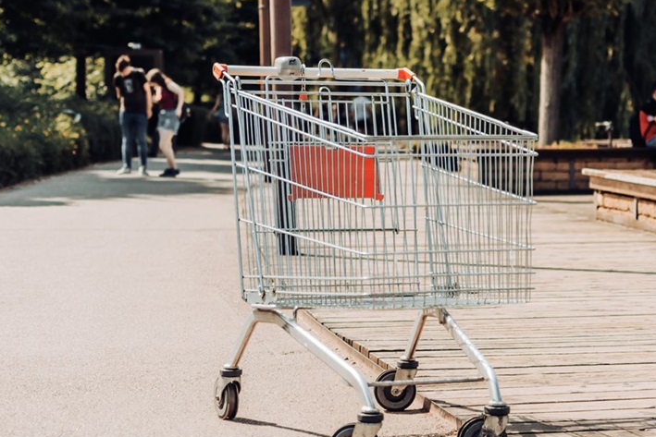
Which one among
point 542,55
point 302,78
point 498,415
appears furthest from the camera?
point 542,55

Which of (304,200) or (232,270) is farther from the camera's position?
(232,270)

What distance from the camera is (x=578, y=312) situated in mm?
7676

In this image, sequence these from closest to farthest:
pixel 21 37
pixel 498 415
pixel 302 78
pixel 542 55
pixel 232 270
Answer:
pixel 498 415, pixel 302 78, pixel 232 270, pixel 542 55, pixel 21 37

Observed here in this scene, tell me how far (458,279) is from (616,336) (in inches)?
81.9

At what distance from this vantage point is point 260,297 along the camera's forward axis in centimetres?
510

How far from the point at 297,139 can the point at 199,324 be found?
2935mm

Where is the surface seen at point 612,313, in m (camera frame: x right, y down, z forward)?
(1.66, 0.55, 7.61)

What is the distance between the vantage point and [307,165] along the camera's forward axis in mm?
4976

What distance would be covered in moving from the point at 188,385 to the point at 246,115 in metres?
1.53

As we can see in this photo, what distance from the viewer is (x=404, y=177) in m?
4.96

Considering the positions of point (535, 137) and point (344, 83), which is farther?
point (344, 83)

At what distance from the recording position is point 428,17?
76.1 feet

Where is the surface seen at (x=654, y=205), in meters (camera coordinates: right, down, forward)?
(3.07, -0.12, 12.26)

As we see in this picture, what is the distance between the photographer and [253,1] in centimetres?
4399

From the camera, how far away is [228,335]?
292 inches

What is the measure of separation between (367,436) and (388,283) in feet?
2.19

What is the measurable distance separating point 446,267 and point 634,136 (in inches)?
494

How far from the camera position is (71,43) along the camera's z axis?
3400cm

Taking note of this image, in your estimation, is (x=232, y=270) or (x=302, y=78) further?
(x=232, y=270)

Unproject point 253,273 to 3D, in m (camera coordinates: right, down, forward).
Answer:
(-0.31, 0.23, 5.45)

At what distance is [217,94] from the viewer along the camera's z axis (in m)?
44.5

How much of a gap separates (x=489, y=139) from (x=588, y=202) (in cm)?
1261
